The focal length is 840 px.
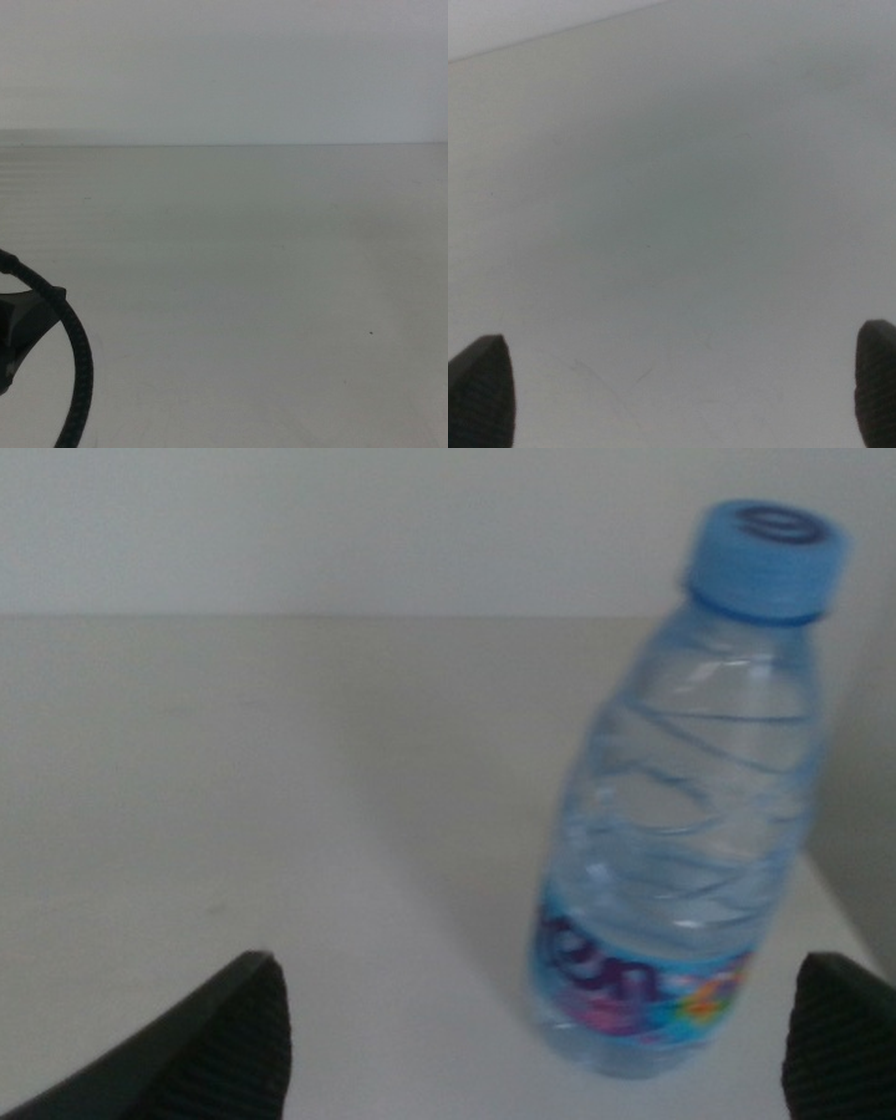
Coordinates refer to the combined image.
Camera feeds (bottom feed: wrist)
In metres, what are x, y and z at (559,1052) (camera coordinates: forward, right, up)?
(0.261, 0.034, -0.083)

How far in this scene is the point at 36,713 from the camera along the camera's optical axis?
1.270 ft

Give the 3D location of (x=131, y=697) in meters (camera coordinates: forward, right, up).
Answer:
(0.402, -0.146, 0.040)

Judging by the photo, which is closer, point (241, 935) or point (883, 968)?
point (241, 935)

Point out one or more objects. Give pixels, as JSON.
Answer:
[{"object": "small clear blue-capped water bottle", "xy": [683, 803]}]

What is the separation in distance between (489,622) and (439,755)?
131 mm

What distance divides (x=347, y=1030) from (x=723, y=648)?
6.51 inches

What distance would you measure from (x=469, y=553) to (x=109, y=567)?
185mm

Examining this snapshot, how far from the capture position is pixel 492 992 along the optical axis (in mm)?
281

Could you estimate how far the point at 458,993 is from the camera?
28.1 centimetres

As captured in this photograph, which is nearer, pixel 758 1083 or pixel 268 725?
pixel 758 1083

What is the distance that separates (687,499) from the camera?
0.454 metres

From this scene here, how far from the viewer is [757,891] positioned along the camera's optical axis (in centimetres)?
20.6

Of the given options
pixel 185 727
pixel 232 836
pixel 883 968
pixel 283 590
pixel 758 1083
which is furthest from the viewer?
pixel 883 968

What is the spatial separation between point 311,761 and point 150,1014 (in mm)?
136

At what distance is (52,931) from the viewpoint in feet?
0.958

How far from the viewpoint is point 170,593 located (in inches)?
17.93

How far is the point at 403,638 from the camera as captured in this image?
462 mm
